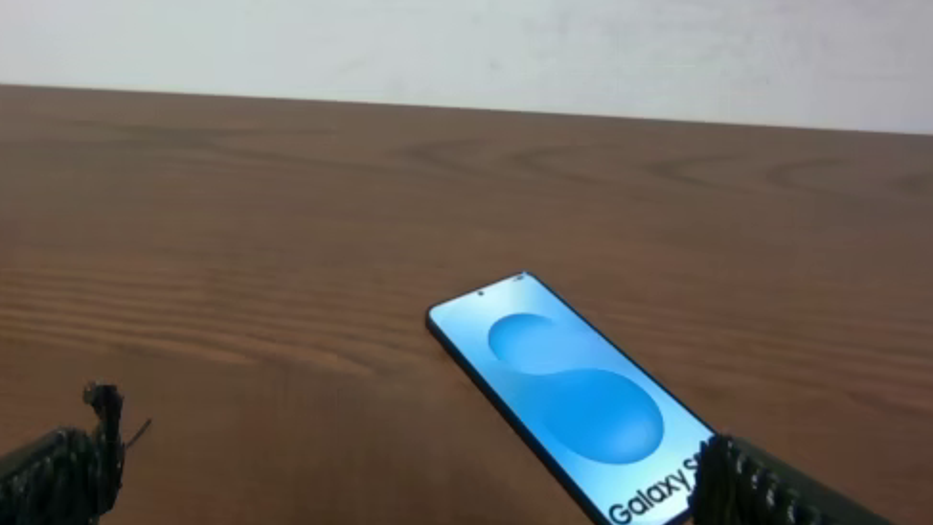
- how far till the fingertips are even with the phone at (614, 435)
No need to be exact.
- ~14 centimetres
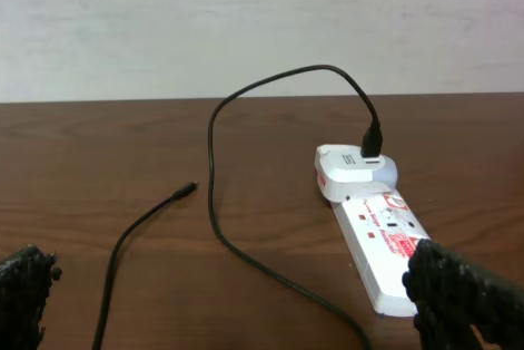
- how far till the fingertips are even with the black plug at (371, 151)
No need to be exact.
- ~24 centimetres
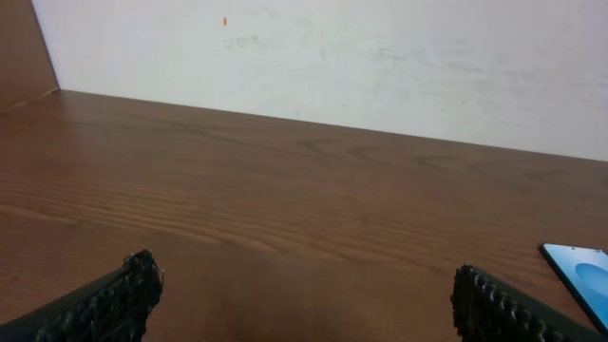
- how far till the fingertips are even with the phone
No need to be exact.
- ~19 centimetres
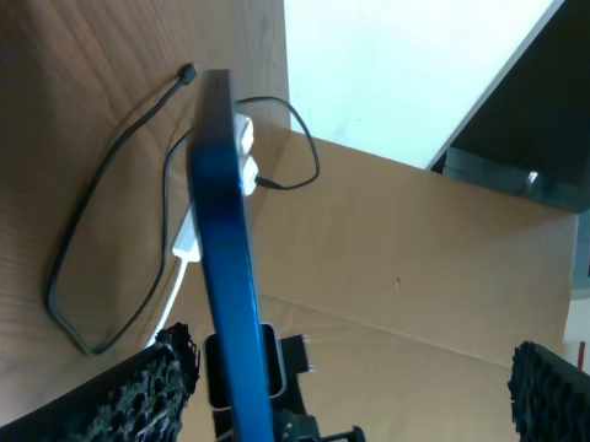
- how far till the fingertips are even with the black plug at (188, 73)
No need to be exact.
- ~33 centimetres
